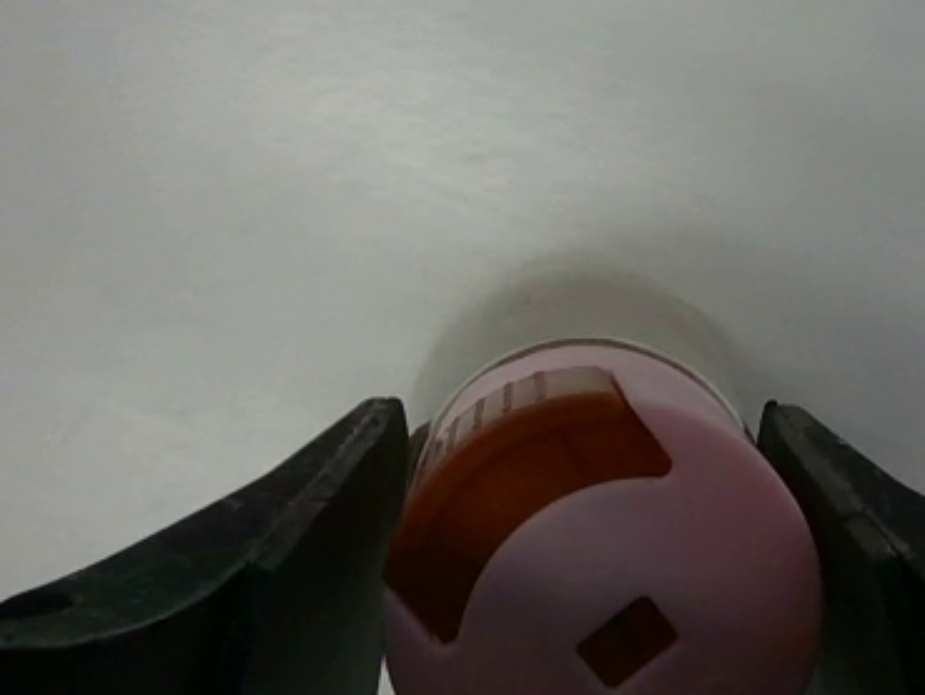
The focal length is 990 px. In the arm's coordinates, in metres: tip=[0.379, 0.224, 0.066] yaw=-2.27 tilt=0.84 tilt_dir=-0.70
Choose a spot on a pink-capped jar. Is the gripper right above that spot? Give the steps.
Pink-capped jar: at (612, 628)
Going straight down, the gripper lands at: (580, 423)
Offset right in the picture ≈ 0.004 m
Offset up in the picture ≈ -0.015 m
Picture right, in the arm's axes = (cos(yaw), sin(yaw)) = (cos(-2.27), sin(-2.27)) = (-0.644, -0.765)
Picture up, in the arm's axes = (-sin(yaw), cos(yaw)) = (0.765, -0.644)
Move = offset right * picture right + offset up * picture up = 0.004 * (-0.644, -0.765) + (-0.015) * (0.765, -0.644) = (-0.014, 0.007) m
Goal = tip + move = (0.379, 0.224) + (-0.014, 0.007) = (0.365, 0.231) m
Length of the move = sqrt((-0.014)^2 + 0.007^2) = 0.016 m
Lined up (within 0.02 m)? 0.016 < 0.02, so yes
